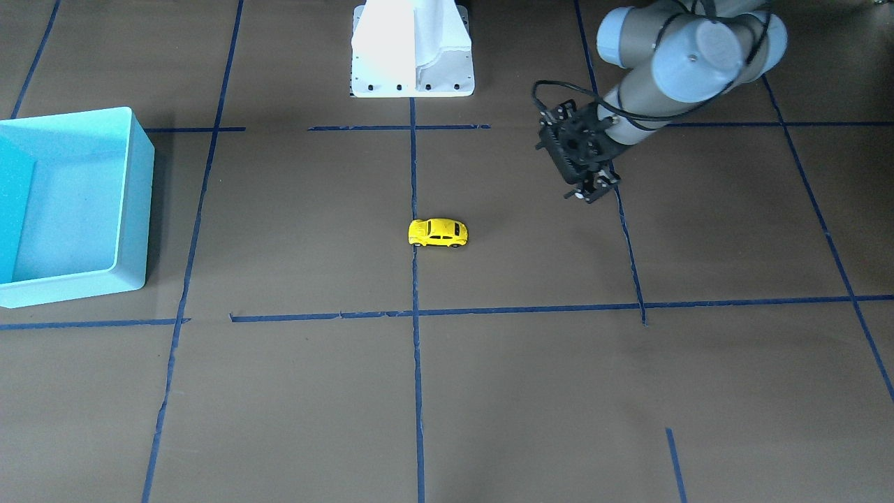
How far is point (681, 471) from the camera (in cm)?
74.7
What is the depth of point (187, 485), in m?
0.71
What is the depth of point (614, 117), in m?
0.57
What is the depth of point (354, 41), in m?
1.05
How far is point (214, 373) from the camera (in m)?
0.78
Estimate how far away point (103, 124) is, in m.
0.89
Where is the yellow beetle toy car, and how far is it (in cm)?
(452, 232), 86.6 cm
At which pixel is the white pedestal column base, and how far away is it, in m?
(400, 48), 1.004 m
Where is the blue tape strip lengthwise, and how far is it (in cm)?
(420, 466), 73.5 cm
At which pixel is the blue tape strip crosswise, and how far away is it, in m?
(809, 303), 0.876 m
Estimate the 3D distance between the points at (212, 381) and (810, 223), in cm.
112.7
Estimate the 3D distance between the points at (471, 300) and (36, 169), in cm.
85.2
